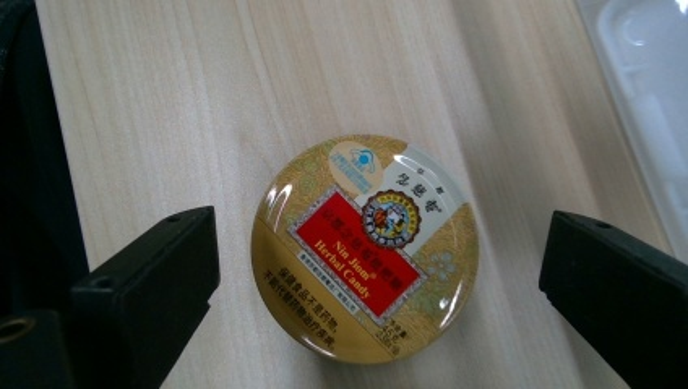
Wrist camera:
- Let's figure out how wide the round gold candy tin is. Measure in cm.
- 6.8 cm
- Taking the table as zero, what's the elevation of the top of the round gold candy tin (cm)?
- 2.3 cm
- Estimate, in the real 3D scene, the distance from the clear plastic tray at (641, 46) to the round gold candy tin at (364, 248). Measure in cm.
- 8.7 cm
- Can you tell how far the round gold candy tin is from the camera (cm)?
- 10.8 cm
